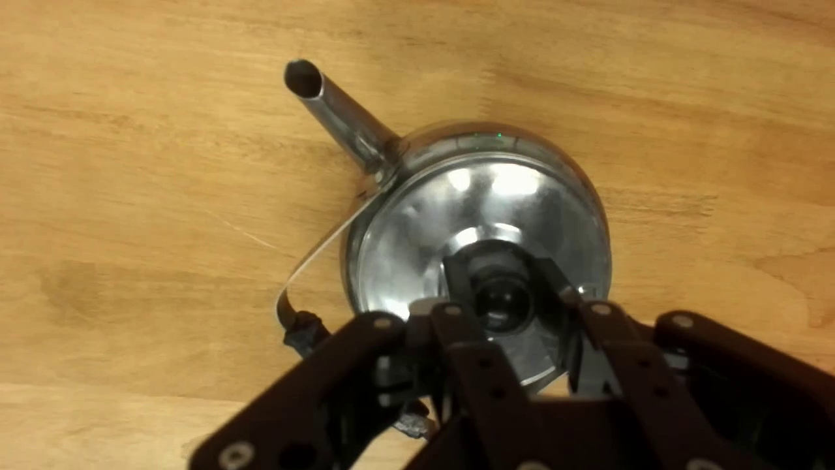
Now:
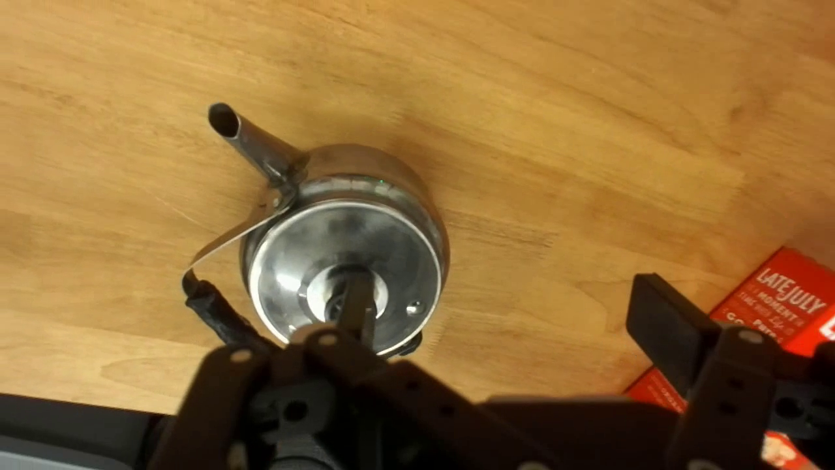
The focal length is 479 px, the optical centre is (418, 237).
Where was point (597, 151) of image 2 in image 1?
[750, 75]
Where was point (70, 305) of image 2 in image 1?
[142, 370]
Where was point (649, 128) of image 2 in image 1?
[816, 31]
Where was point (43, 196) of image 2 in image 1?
[106, 239]
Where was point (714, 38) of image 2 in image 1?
out of view
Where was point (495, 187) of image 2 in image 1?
[623, 145]
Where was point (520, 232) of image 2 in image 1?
[666, 200]
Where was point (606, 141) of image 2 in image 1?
[760, 59]
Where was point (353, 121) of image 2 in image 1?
[436, 89]
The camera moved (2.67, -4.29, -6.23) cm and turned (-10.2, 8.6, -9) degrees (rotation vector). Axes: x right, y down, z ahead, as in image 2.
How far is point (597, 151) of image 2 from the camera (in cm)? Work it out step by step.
Same point in image 1: (750, 75)
Lens distortion: small
Without the rotation = (750, 75) rotated by (10.2, -8.6, 9) degrees = (697, 43)
Shift in y = 43 - 151 = -108 px
Pixels from centre = 43 - 237 = -194 px
Depth = (focal length * move down - pixels from centre * move ahead) / shift = (479 * (-4.29) - (-194) * (-6.23)) / (-108) = (-2054.91 - 1208.62) / (-108) = -3263.53 / (-108) = 30.2 cm
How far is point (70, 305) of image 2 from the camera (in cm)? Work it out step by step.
Same point in image 1: (142, 370)
Lens distortion: small
Without the rotation = (142, 370) rotated by (10.2, -8.6, 9) degrees = (33, 237)
Shift in y = 237 - 305 = -68 px
Pixels from centre = 237 - 237 = 0 px
Depth = (focal length * move down - pixels from centre * move ahead) / shift = (479 * (-4.29) - 0 * (-6.23)) / (-68) = (-2054.91 - 0) / (-68) = -2054.91 / (-68) = 30.2 cm
